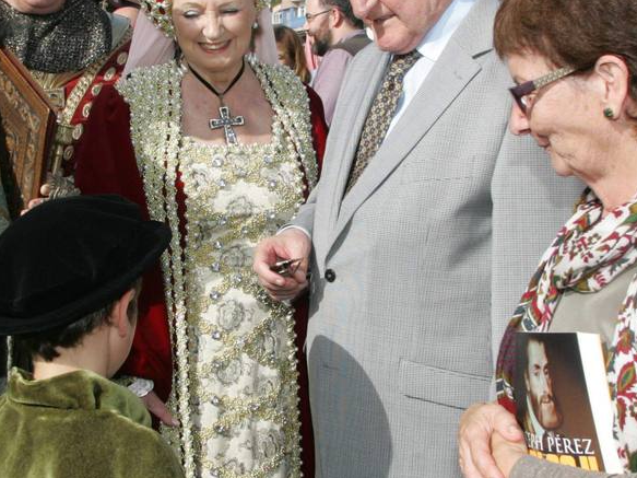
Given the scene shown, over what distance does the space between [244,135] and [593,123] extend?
59.9 inches

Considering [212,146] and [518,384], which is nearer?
[518,384]

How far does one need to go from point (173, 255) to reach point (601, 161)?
151cm

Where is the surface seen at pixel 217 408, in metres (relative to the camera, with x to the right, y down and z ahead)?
(-0.28, 0.47, 2.91)

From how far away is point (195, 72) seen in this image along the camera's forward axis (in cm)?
314

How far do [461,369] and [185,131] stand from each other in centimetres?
113

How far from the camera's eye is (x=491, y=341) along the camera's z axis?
241 centimetres

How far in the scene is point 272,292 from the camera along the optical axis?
8.98 feet

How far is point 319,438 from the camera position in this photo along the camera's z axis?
107 inches

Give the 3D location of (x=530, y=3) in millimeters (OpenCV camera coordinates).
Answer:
(357, -395, 1796)

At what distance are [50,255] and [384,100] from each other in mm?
1144

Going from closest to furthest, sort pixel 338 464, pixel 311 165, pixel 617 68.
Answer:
1. pixel 617 68
2. pixel 338 464
3. pixel 311 165

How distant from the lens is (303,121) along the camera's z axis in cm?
316

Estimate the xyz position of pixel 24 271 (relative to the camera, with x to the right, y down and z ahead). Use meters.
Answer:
(-0.51, 0.06, 1.85)

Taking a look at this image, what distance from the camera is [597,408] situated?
1664 millimetres

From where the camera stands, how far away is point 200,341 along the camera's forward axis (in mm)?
2929

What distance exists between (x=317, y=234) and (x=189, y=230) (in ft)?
1.52

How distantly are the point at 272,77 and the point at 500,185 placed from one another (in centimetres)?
112

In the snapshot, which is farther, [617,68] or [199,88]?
[199,88]

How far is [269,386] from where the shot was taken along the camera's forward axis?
293cm

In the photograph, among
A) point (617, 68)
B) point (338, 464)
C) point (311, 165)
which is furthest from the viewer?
point (311, 165)

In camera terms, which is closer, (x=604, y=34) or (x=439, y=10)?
(x=604, y=34)

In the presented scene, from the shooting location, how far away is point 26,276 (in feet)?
6.06
